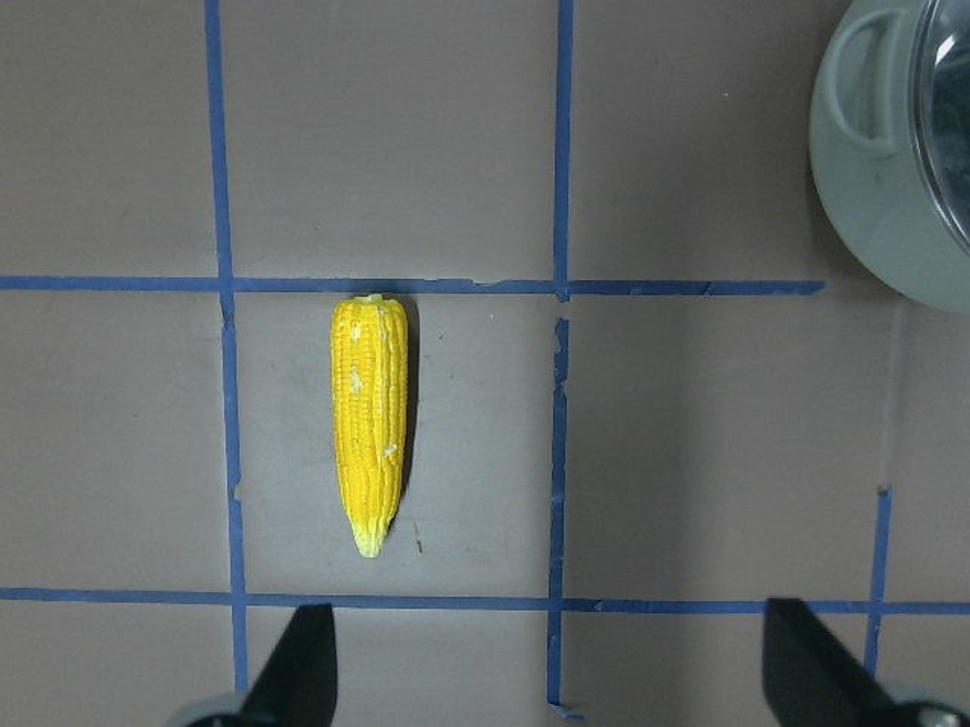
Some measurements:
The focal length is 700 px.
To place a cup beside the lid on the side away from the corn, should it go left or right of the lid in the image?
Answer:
right
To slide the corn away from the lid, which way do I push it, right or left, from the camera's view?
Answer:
left
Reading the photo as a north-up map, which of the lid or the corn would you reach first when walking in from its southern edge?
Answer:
the corn
